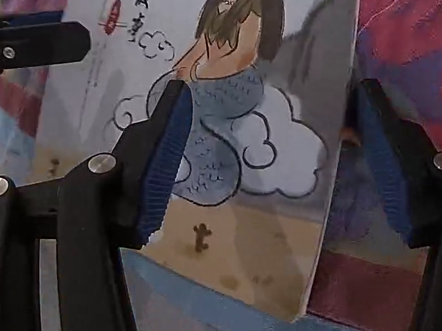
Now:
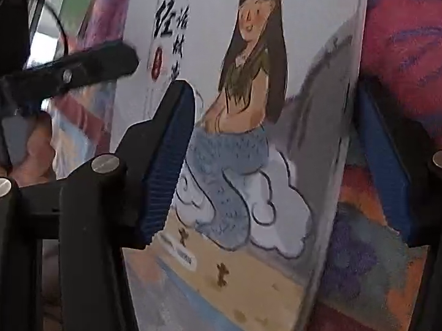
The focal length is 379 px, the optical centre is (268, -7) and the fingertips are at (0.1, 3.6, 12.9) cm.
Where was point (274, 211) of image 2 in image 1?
[274, 150]
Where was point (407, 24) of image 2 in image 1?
out of view
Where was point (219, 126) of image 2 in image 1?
[196, 73]
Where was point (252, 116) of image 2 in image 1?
[240, 58]
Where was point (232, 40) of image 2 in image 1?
out of view
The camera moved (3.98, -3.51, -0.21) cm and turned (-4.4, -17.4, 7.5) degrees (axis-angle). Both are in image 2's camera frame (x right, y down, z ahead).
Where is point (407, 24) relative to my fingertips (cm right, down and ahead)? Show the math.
Match in image 1: out of view, so can't triangulate
Depth by eye ≈ 11.5 cm
Right of the camera ≈ 4.4 cm
Down from the camera ≈ 1.0 cm
From the fingertips = (right, down, depth) − fingertips = (4.4, 1.0, 11.5) − (0.1, 3.6, 12.9) = (4.3, -2.6, -1.4) cm
Would closing now pinch that exact spot? no
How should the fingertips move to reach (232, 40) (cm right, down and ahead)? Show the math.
Match in image 1: out of view, so can't triangulate
Depth by eye ≈ 17.1 cm
Right of the camera = (x − centre x) × depth ÷ focal length = (232 − 268) × 17.1 ÷ 379 = -1.6 cm
Down from the camera = (y − centre y) × depth ÷ focal length = (40 − (-7)) × 17.1 ÷ 379 = 2.1 cm
From the fingertips = (right, down, depth) − fingertips = (-1.6, 2.1, 17.1) − (0.1, 3.6, 12.9) = (-1.7, -1.5, 4.2) cm
Would closing now pinch that exact spot? no
